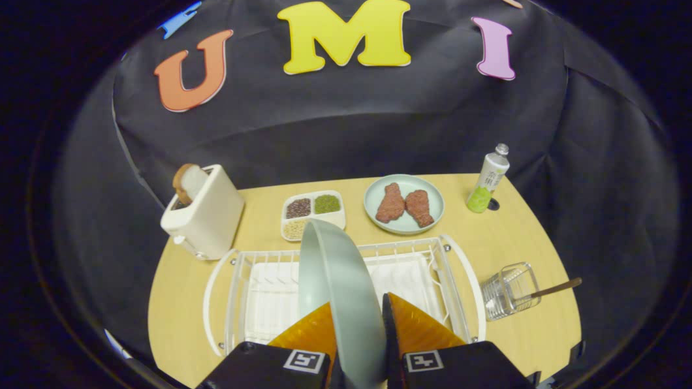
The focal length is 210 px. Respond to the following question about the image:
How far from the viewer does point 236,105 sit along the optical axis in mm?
517

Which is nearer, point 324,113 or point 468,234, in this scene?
point 468,234

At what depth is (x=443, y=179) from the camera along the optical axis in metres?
0.643

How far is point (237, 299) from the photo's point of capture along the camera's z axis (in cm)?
36.4

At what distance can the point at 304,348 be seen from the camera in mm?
67

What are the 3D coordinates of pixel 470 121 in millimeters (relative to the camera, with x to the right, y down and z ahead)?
(422, -311, 602)

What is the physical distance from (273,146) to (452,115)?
0.600m

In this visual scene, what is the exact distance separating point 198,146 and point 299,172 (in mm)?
405

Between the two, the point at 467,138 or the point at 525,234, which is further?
the point at 467,138

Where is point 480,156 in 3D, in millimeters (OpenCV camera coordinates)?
(527, -191, 706)

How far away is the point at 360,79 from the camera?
1.681 ft

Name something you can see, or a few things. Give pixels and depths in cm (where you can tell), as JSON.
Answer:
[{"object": "tabletop", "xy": [519, 235], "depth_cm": 41.3}, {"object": "plate", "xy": [344, 301], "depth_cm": 8.4}, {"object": "white wire rack", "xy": [461, 280]}, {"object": "spoon", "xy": [556, 289]}, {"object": "bottle", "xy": [487, 179], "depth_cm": 41.8}, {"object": "toaster", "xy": [204, 220], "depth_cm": 37.8}]

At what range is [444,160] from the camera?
0.718m

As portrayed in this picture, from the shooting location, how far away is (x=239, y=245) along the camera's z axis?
496 millimetres

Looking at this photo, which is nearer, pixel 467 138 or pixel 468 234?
pixel 468 234

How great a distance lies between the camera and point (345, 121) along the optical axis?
23.83 inches

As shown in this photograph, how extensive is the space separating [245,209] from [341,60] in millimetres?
580

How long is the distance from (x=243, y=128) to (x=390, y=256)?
59.5 centimetres
